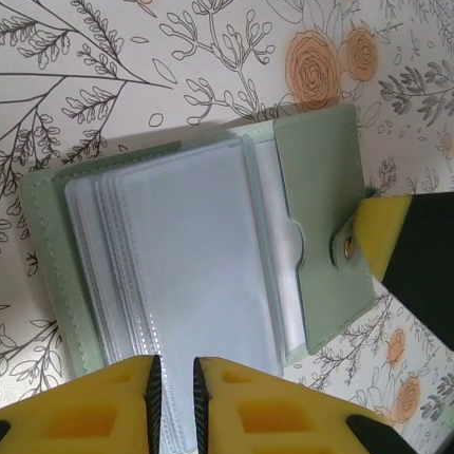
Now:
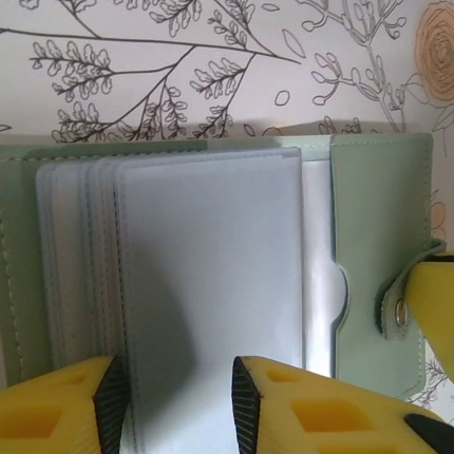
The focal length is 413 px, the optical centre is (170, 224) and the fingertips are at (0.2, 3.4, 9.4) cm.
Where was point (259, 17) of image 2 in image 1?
[128, 49]
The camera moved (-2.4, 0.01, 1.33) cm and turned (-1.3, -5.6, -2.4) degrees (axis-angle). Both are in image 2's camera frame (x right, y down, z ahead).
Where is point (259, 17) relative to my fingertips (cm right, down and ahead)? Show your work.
Match in image 1: (128, 49)
Lens distortion: small
Corrected for the turn = (128, 49) rotated by (1.3, 5.6, 2.4) degrees = (176, 38)
Disparity in x = 176 - 259 = -83 px
Pixels from centre = 176 - 170 = 6 px
Depth = (focal length · move right - pixels from centre · move ahead) / disparity = (413 · (-2.4) - 6 · 1.33) / (-83) = (-991.2 - 7.98) / (-83) = -999.18 / (-83) = 12.0 cm
Right of the camera = (x - centre x) · depth / focal length = (259 - 170) · 12.0 / 413 = 2.6 cm
Down from the camera = (y - centre y) · depth / focal length = (17 - 224) · 12.0 / 413 = -6.0 cm
Offset = (right, down, depth) - fingertips = (2.6, -6.0, 12.0) - (0.2, 3.4, 9.4) = (2.4, -9.4, 2.6) cm
Is that point where the fingertips would close? no
